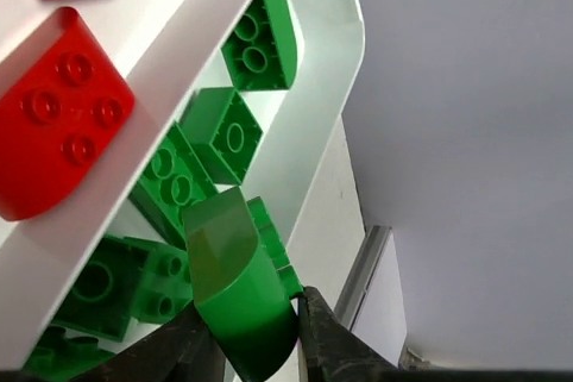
Without touching the camera, which way should the raised divider @ <117, 155> be moved sideways so that it's centred horizontally in the frame? Answer in JSON.

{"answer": "right"}

From the camera's view, does the rounded green lego @ <239, 298> sit to the right or to the left of the raised divider @ <117, 155>? Answer in JSON.

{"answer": "right"}

With the rounded green lego @ <239, 298> as the reference, is the raised divider @ <117, 155> down or up on screen? Answer in JSON.

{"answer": "up"}

For the green legos @ <176, 173> to reach the rounded green lego @ <239, 298>, which depth direction relative to the camera is needed: farther or closer? Answer in JSON.

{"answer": "closer"}

hey, quick one: which side does the green legos @ <176, 173> need to scoot toward to be centred horizontally in the picture? Answer in JSON.

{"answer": "right"}

Within the camera frame, is the green legos @ <176, 173> situated up or down from the rounded green lego @ <239, 298>? Answer in JSON.

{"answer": "up"}

